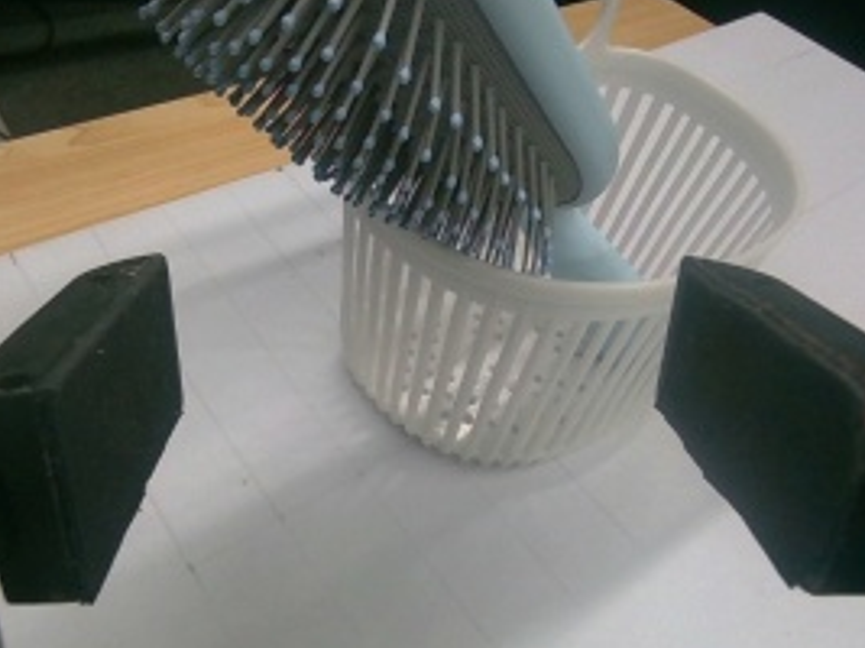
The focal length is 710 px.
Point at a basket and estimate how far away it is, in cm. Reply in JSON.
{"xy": [507, 361], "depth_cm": 18.8}
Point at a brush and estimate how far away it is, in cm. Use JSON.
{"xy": [403, 66], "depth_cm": 10.6}
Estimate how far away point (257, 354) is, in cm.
25.8
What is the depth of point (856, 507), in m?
0.074
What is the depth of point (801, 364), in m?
0.080
